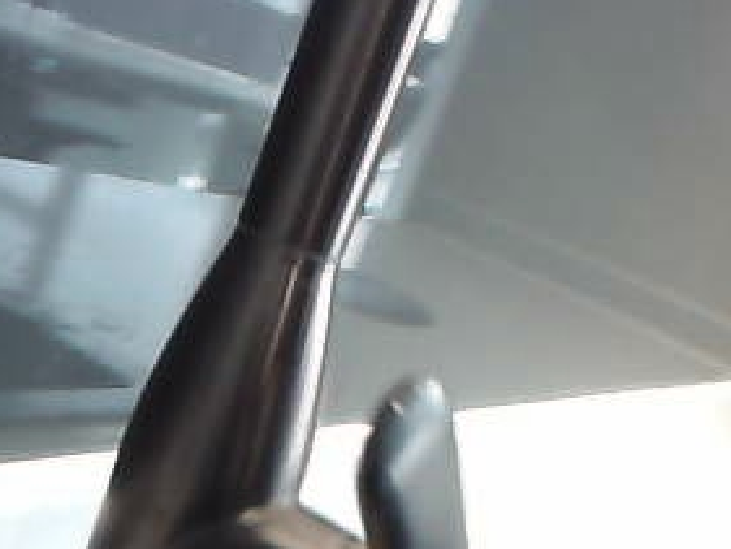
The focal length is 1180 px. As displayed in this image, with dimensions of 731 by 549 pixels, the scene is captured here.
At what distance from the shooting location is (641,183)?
26.54 inches

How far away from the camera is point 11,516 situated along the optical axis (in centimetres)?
30.2

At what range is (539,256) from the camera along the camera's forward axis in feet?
1.981

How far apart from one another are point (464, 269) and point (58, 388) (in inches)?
9.78

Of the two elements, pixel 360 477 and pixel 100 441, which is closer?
pixel 360 477

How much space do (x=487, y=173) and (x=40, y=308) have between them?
0.851ft

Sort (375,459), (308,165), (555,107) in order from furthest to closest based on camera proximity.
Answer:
(555,107), (308,165), (375,459)

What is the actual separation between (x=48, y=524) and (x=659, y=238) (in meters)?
0.497

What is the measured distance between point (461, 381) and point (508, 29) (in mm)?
173

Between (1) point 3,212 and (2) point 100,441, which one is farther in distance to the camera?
(2) point 100,441

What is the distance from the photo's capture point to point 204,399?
0.813 feet

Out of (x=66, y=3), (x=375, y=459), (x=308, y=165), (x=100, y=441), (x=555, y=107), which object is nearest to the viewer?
(x=375, y=459)

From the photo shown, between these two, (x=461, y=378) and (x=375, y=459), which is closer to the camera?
(x=375, y=459)

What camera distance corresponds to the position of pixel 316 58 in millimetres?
246

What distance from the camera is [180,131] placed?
34.8 cm

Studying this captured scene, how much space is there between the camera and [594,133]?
1.991 ft

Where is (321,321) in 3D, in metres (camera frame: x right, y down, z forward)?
(-0.010, 0.010, 0.257)

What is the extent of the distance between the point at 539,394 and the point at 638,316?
0.382ft

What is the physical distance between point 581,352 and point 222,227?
0.366 m

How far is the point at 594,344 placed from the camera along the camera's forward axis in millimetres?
702

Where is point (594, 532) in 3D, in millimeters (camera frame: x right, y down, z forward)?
(124, 139, 627)

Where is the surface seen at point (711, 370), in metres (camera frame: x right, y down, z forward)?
(0.268, 0.075, 0.908)

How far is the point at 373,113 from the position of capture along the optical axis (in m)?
0.249
